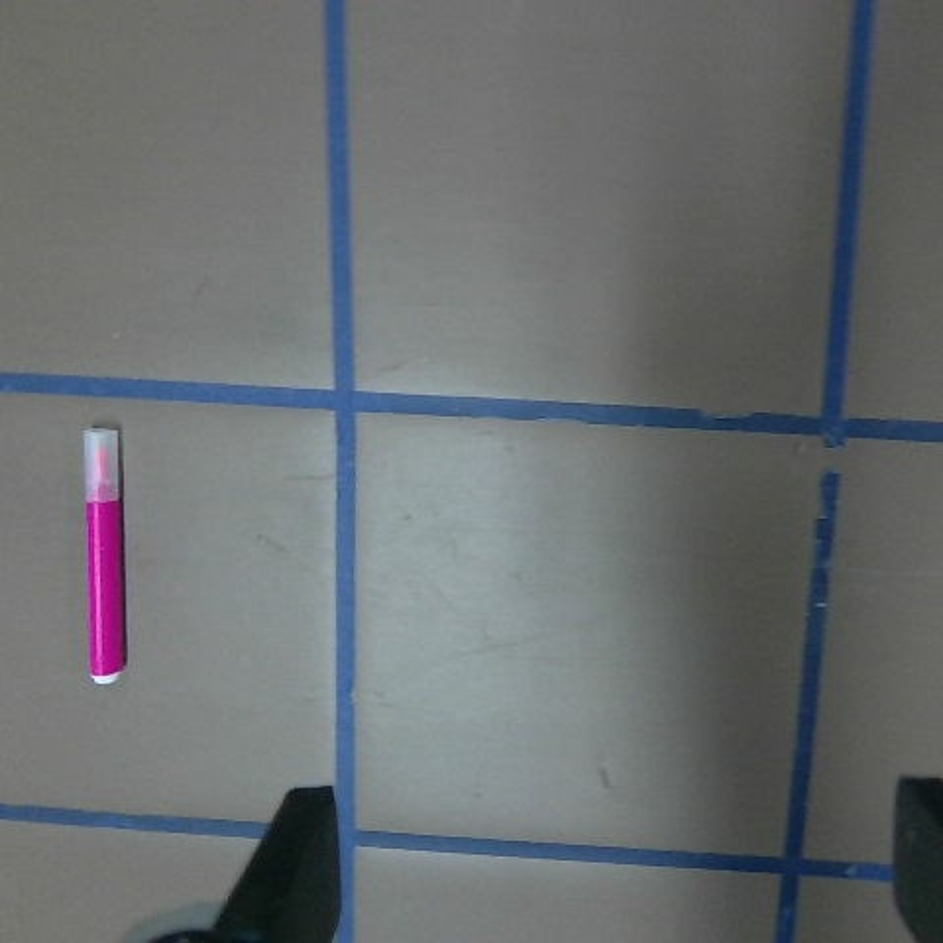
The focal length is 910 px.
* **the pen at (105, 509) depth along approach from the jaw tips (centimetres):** 25.3
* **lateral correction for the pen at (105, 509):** left
